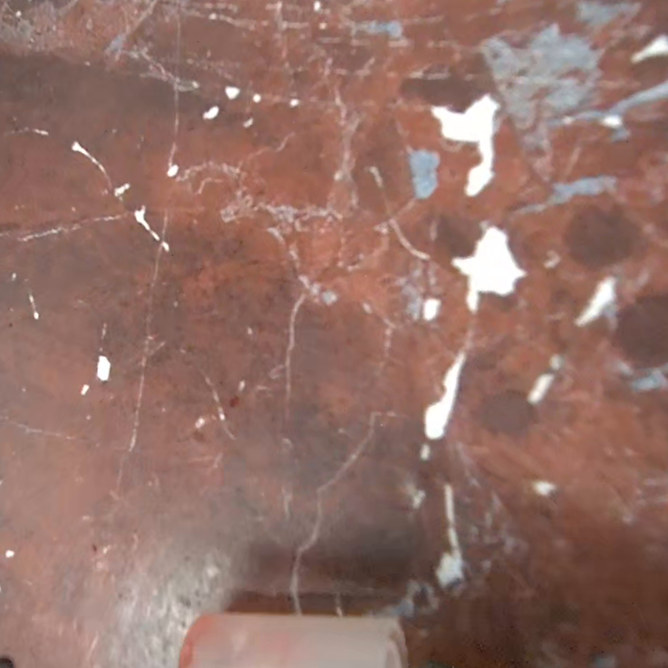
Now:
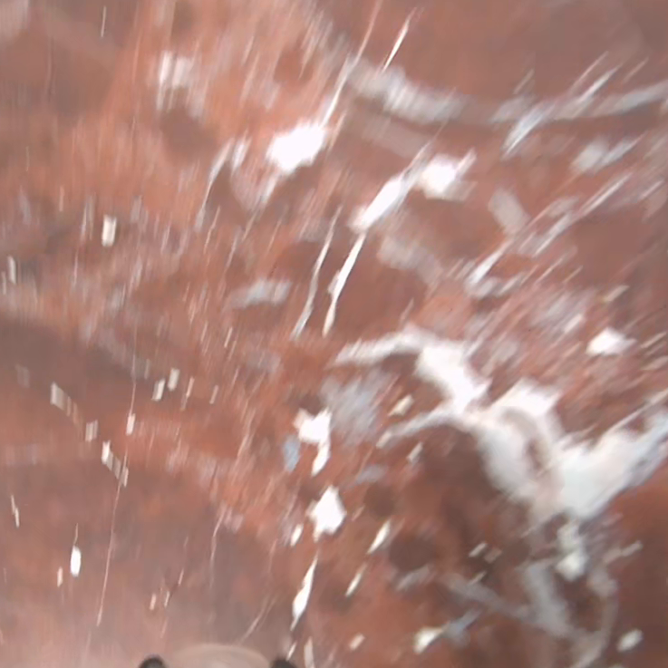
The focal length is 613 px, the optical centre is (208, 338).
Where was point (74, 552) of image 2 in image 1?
[102, 355]
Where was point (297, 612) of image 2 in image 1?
[430, 435]
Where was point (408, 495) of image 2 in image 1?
[665, 217]
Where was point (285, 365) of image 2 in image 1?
[414, 28]
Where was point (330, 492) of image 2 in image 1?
[496, 231]
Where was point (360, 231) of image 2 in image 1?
out of view
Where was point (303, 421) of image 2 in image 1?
[446, 116]
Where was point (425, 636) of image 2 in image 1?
out of view
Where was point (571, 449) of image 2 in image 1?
out of view
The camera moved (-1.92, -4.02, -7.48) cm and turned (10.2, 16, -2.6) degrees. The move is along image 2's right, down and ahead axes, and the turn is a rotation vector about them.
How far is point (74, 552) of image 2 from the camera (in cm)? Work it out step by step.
In image 1: (102, 355)
Lens distortion: small, but non-square pixels can throw off triangulation
Estimated depth: about 20.2 cm
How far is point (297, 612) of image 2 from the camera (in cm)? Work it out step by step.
In image 1: (430, 435)
Lens distortion: small, but non-square pixels can throw off triangulation
Estimated depth: about 17.9 cm
